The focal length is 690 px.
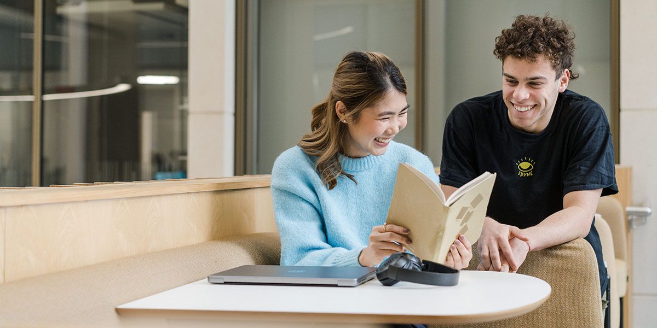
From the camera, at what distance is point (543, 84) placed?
223cm

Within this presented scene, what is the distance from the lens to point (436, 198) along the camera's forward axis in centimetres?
161

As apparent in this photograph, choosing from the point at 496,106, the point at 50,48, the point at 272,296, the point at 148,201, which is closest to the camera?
the point at 272,296

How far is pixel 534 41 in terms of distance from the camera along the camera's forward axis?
2219mm

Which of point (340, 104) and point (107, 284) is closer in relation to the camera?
point (107, 284)

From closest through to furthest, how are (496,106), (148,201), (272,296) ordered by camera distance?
(272,296) < (148,201) < (496,106)

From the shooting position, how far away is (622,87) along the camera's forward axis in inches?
173

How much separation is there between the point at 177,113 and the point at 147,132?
12.9 inches

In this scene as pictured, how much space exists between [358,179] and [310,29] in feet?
10.3

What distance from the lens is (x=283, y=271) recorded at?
1806mm

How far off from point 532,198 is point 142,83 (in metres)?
4.09

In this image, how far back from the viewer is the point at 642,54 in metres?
4.36

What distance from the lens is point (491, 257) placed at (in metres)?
2.04

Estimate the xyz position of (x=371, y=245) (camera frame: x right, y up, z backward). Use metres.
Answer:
(0.12, -0.22, -1.88)

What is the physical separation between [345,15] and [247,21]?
2.45 feet

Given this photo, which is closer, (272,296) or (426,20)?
(272,296)

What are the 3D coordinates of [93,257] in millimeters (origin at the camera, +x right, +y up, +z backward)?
(-603, -241, -1766)

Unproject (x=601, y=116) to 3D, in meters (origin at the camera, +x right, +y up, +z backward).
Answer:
(0.92, 0.16, -2.31)

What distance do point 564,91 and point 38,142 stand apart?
467 cm

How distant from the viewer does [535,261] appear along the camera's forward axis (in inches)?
85.3

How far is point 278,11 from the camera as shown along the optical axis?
5.32 m

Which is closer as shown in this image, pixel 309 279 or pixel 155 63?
pixel 309 279

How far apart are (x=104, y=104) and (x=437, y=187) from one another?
465 centimetres
